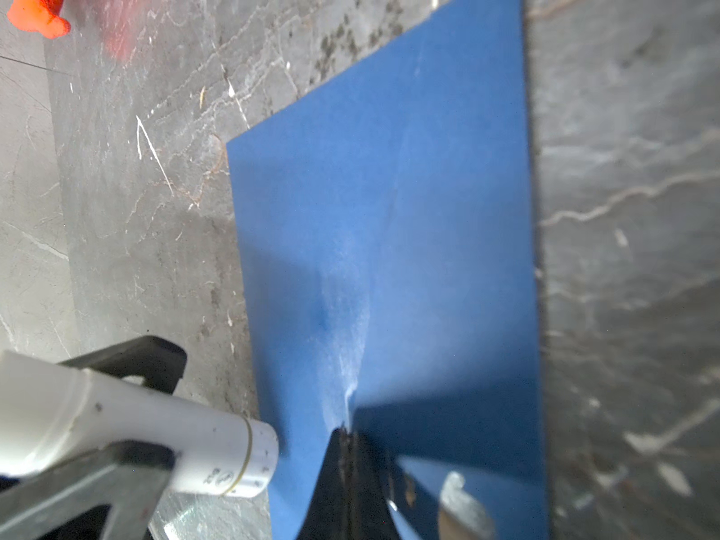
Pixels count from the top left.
Q1. What's the range from the camera to the white glue stick seen at (148, 421)?
A1. The depth of the white glue stick seen at (148, 421) is 0.084 metres.

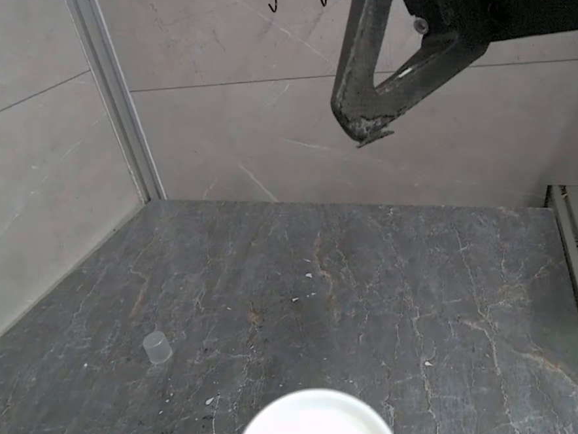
Q2. What's the range from the camera to point (533, 433)?
A2. The depth of point (533, 433) is 0.348 metres.

